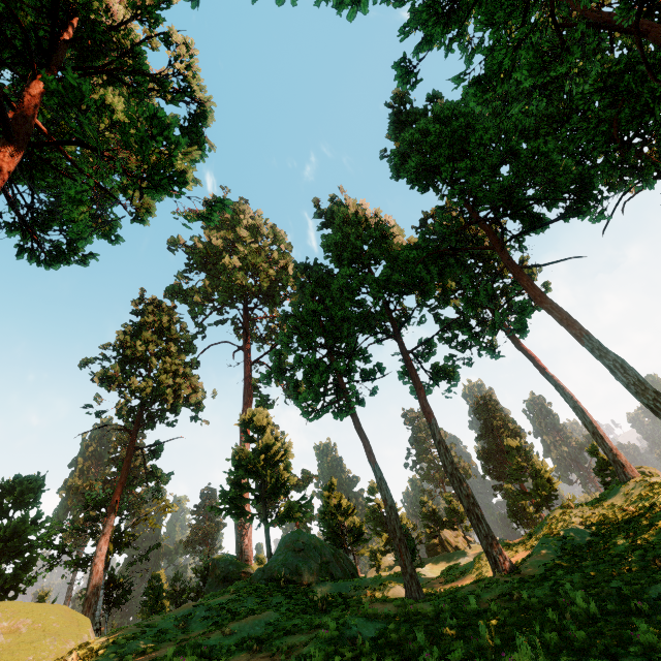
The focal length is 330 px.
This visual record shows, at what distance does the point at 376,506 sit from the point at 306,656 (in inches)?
1549

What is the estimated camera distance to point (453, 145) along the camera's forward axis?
66.3 feet

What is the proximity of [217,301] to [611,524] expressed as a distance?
4267 centimetres

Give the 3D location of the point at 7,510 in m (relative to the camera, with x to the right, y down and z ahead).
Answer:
(-29.16, 16.28, 29.86)

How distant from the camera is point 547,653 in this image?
689cm

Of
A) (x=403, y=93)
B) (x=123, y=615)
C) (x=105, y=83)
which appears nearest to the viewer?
(x=105, y=83)

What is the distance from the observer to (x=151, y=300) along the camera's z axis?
3556 centimetres

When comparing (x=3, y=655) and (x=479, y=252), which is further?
(x=479, y=252)

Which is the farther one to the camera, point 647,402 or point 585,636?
point 647,402

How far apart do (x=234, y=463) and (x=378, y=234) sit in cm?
2140

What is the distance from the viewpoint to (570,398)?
22.2 meters

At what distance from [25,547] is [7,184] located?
27942 millimetres

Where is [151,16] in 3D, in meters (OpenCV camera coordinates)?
(-6.22, -10.91, 11.47)

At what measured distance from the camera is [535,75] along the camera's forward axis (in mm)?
7277

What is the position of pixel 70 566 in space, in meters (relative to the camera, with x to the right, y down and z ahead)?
(-18.57, 16.87, 23.62)

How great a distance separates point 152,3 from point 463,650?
20.0 m

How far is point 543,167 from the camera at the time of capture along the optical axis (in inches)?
640

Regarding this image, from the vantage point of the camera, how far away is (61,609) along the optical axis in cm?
1584

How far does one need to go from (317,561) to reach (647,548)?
16.7 metres

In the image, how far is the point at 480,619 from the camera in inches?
367

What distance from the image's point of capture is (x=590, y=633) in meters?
7.57

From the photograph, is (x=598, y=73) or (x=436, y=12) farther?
(x=598, y=73)

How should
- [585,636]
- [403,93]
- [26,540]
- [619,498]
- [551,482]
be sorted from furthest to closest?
[551,482]
[26,540]
[403,93]
[619,498]
[585,636]
